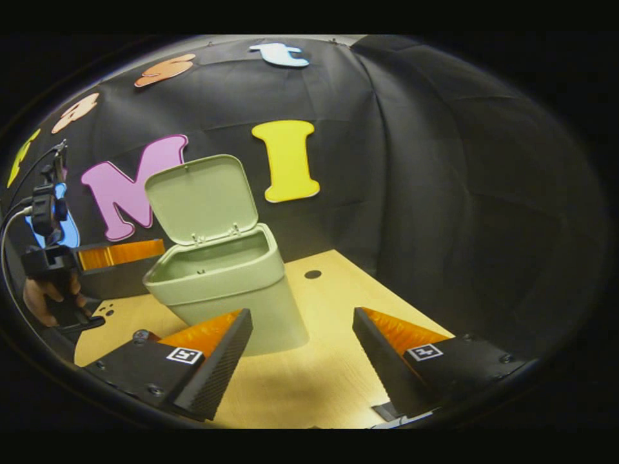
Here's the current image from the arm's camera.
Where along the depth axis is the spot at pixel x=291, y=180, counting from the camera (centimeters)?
57.2 centimeters
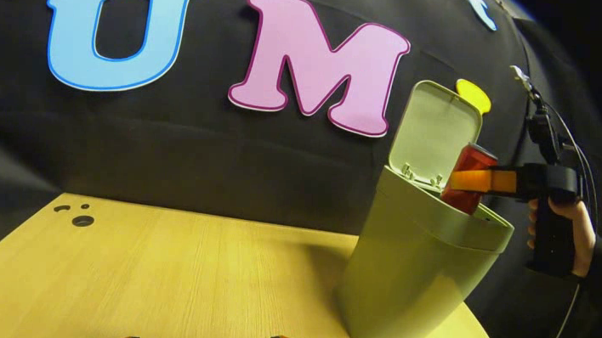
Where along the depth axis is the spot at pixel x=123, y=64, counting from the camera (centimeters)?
42.3 centimeters
